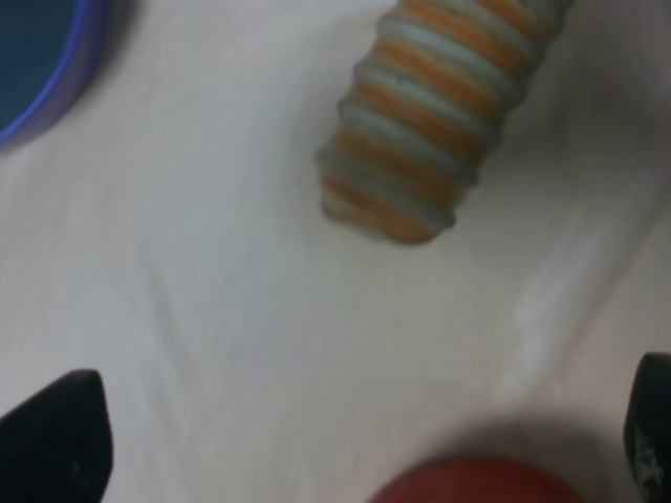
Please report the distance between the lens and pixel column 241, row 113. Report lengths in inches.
The camera is 10in from pixel column 241, row 113.
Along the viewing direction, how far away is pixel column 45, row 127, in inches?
Its depth is about 10in.
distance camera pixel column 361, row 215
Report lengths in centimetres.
Estimated at 24cm.
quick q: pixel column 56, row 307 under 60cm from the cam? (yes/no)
Yes
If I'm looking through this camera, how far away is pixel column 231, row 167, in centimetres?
27cm from the camera.
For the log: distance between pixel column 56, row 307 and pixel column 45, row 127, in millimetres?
Roughly 75mm in a straight line.
